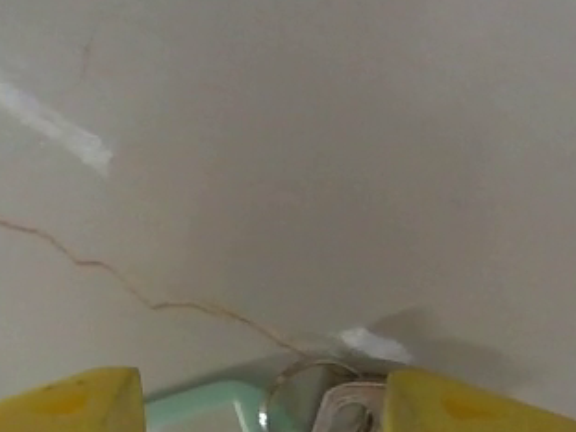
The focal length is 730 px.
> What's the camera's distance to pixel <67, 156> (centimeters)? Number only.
10.7
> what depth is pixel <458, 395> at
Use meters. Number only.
0.086
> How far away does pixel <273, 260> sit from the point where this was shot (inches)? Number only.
4.4
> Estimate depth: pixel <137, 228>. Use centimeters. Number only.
11.0
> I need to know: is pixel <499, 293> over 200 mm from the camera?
no
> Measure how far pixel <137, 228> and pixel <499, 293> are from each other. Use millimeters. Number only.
55
